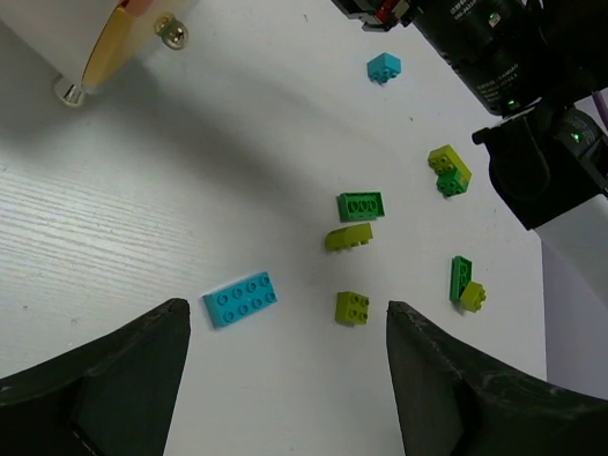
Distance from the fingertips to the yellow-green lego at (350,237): 36.2 cm.
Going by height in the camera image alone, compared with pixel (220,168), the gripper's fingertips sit lower.
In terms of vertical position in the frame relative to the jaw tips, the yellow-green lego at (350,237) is further up.
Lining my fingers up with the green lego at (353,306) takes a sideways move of 6.1 cm right.
